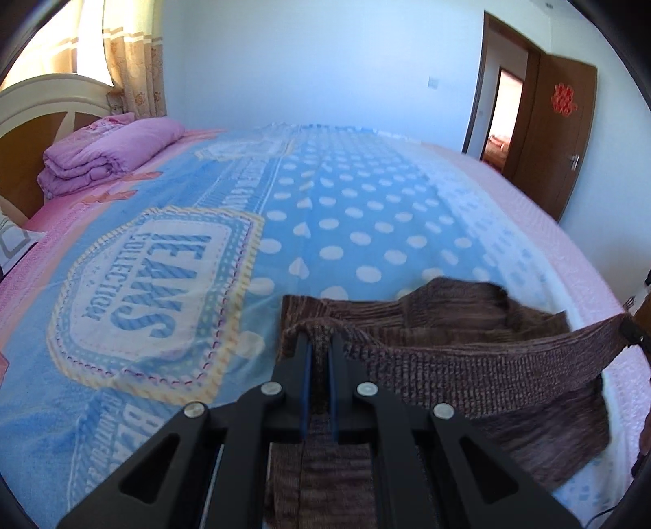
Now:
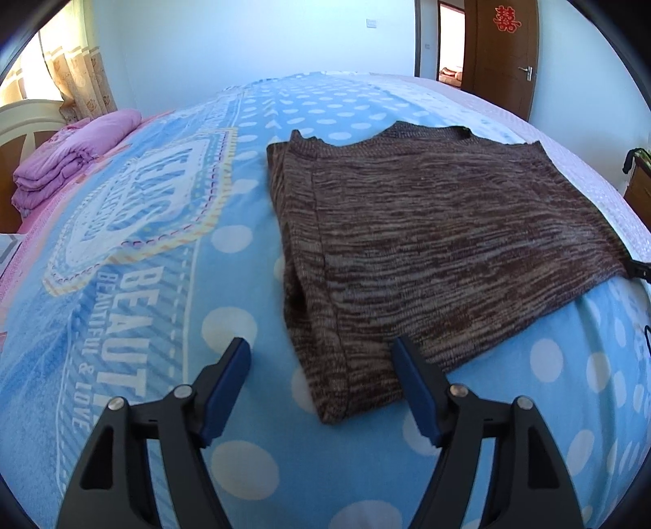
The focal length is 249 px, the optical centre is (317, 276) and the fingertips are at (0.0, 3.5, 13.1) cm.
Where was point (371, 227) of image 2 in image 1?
[351, 462]
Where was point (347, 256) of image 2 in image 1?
[321, 490]
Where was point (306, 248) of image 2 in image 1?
[285, 483]
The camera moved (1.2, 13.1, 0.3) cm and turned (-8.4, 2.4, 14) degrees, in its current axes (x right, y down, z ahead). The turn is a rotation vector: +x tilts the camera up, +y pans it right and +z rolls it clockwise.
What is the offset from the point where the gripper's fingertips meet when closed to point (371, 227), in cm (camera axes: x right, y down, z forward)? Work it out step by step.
Same point in image 1: (351, 462)
Lens distortion: too large to triangulate
Depth by eye ≈ 15.6 cm
Right of the camera ≈ 3.5 cm
Down from the camera ≈ -3.2 cm
Offset = (right, down, depth) - fingertips = (3.5, -3.2, 15.6) - (0.0, 3.5, 13.1) = (3.5, -6.7, 2.5) cm
Would the fingertips close on that exact spot? no
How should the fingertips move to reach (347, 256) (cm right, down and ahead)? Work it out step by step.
Same point in image 1: (321, 490)
Lens distortion: too large to triangulate
Depth by eye ≈ 13.9 cm
Right of the camera = (x - centre x) × depth / focal length = (347 - 317) × 13.9 / 249 = 1.7 cm
Down from the camera = (y - centre y) × depth / focal length = (256 - 276) × 13.9 / 249 = -1.1 cm
Offset = (right, down, depth) - fingertips = (1.7, -1.1, 13.9) - (0.0, 3.5, 13.1) = (1.7, -4.6, 0.8) cm
Would the fingertips close on that exact spot? no
